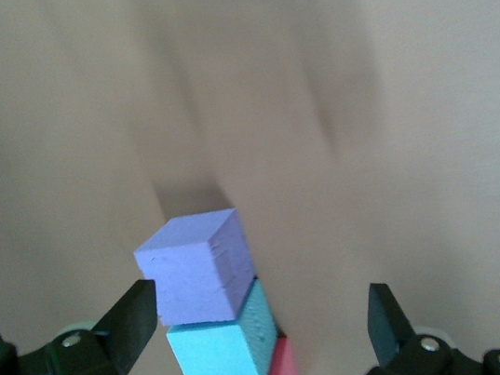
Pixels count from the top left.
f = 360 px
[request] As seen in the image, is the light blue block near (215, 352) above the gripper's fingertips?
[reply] No.
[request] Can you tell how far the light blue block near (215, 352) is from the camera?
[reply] About 25.3 cm from the camera.
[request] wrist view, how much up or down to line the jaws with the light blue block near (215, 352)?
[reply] You need 7.7 cm down.
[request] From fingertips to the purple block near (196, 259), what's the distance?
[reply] About 8.5 cm.
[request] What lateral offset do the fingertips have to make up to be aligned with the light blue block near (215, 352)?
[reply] For the light blue block near (215, 352): 3.9 cm to the left.
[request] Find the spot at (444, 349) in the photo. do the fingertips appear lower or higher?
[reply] The fingertips are higher in the photo.
